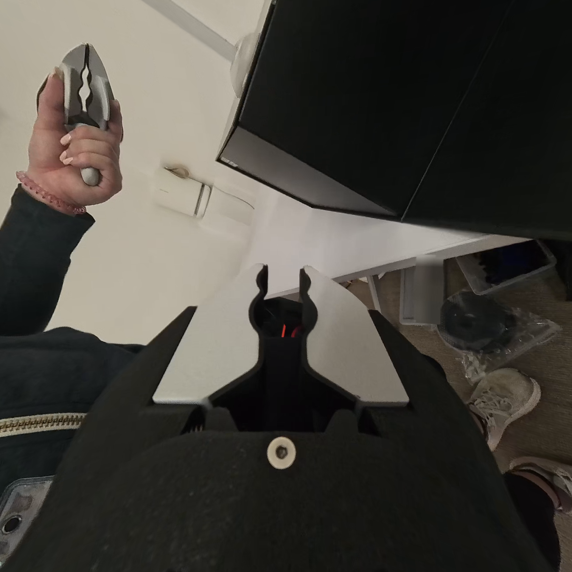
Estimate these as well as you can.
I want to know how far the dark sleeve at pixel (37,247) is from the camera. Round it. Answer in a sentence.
In camera coordinates, the dark sleeve at pixel (37,247) has a depth of 13 inches.
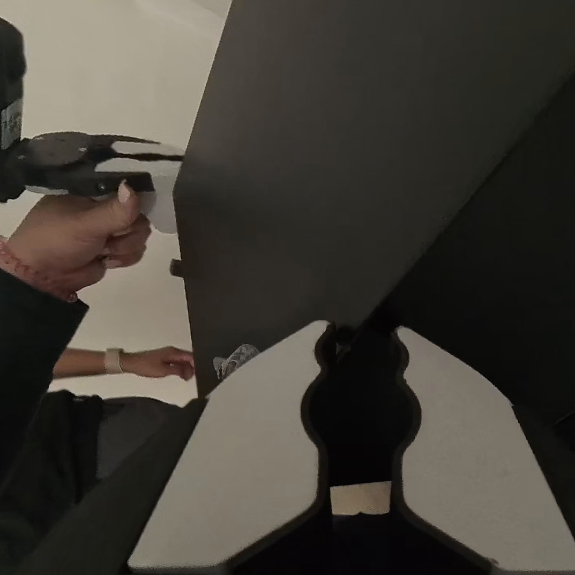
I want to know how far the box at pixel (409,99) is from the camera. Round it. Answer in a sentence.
In camera coordinates, the box at pixel (409,99) has a depth of 5 inches.
